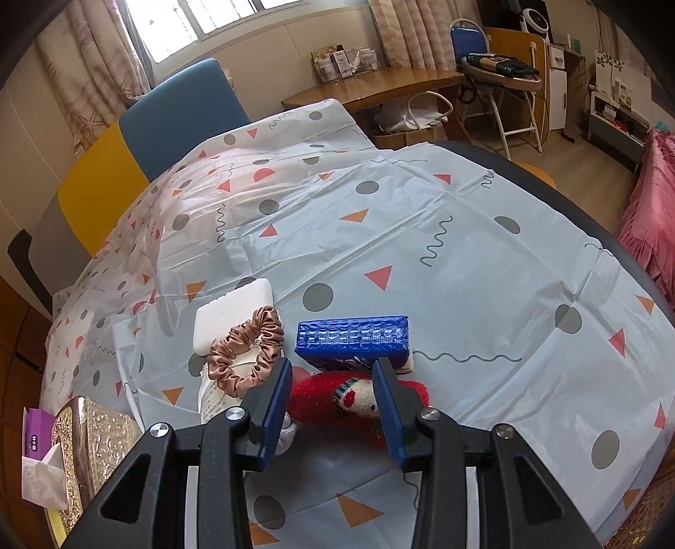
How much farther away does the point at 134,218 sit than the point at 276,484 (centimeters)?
43 cm
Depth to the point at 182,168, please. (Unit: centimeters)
54 cm
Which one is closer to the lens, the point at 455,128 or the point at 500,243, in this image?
the point at 500,243
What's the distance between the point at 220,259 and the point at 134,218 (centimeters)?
53 cm
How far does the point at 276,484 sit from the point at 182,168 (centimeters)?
69 cm
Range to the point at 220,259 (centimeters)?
31 cm
